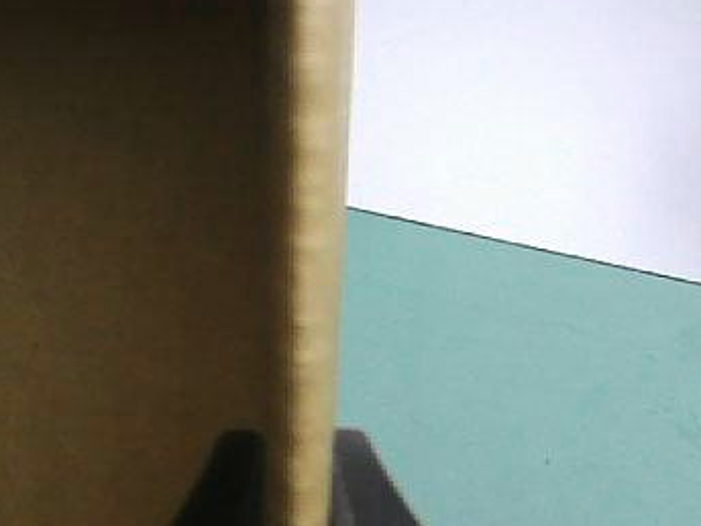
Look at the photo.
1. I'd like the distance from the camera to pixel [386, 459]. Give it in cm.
51.8 cm
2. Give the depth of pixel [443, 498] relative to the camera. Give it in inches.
20.0 in
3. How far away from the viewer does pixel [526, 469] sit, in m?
0.525 m
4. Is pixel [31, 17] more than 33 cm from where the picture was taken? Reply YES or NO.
NO
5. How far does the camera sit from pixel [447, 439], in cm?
52.9 cm
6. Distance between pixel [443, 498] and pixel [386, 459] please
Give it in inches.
1.3 in
